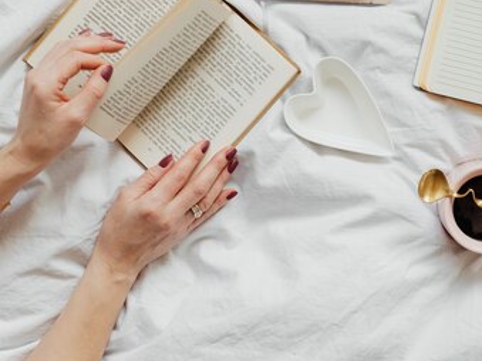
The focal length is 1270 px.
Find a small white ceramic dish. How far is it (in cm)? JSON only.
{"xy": [339, 112], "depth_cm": 123.3}
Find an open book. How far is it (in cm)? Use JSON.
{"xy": [171, 56], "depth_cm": 119.4}
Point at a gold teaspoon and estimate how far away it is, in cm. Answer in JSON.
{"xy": [444, 191], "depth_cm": 117.5}
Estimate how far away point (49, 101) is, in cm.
115.9
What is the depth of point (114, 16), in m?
1.229
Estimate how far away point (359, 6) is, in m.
1.233
